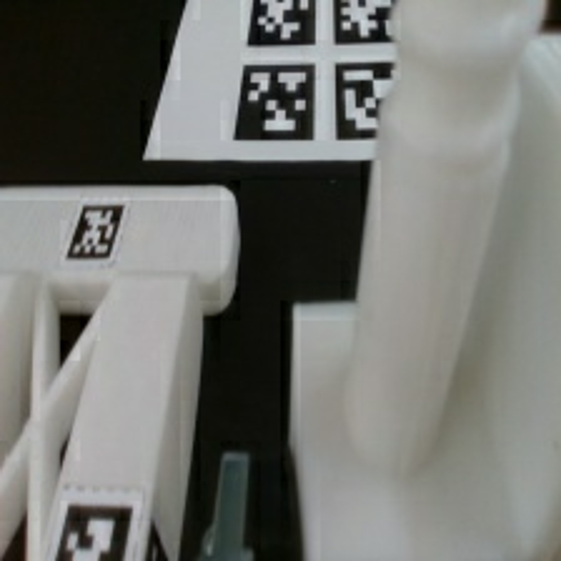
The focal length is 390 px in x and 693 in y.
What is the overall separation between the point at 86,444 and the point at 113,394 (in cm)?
1.2

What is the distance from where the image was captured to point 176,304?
0.149 m

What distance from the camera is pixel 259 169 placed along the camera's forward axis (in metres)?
0.226

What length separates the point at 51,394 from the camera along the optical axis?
5.71 inches

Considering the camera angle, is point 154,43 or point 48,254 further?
point 154,43

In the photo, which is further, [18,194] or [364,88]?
[364,88]

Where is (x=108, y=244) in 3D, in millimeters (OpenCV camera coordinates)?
(-78, -8, 177)

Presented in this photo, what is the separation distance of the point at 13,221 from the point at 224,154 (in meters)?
0.106

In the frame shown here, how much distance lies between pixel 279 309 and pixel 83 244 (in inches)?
3.50

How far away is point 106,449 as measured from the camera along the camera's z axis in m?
0.125

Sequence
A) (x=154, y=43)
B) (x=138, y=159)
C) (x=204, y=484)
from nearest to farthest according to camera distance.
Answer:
(x=204, y=484) → (x=138, y=159) → (x=154, y=43)

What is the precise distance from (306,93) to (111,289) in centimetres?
14.6

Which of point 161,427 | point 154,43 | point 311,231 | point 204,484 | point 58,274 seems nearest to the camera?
point 161,427

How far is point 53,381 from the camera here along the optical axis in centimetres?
15.7

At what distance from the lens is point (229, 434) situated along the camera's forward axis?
158 mm

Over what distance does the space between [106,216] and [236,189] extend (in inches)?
2.65

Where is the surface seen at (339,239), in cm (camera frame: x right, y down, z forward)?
(2.8, -1.0, 19.9)

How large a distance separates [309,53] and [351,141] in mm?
64

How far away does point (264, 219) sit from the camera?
8.20 inches

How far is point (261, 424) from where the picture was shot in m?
0.159

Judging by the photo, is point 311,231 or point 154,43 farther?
point 154,43

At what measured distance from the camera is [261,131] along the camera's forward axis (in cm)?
24.0

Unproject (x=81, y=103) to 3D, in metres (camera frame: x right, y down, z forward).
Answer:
(-0.134, -0.064, 0.262)
